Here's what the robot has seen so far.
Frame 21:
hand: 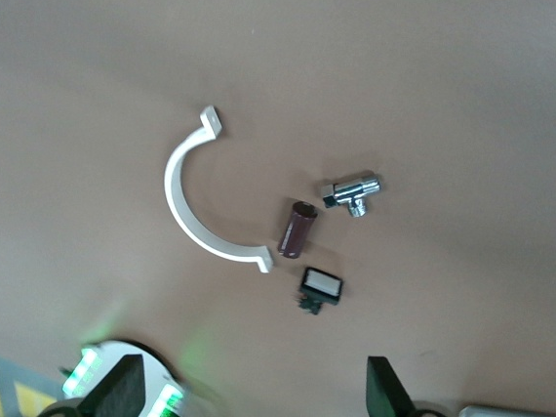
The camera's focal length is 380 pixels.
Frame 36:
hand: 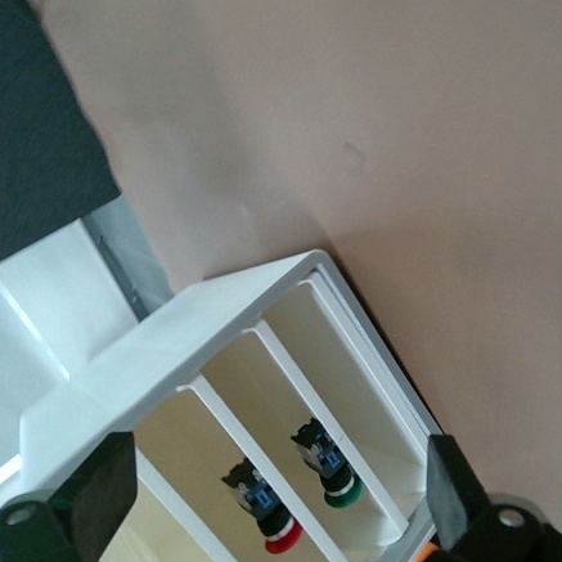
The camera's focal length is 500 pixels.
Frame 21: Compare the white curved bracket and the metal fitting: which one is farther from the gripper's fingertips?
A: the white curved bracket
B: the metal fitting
A
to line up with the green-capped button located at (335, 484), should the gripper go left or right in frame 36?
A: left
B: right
B
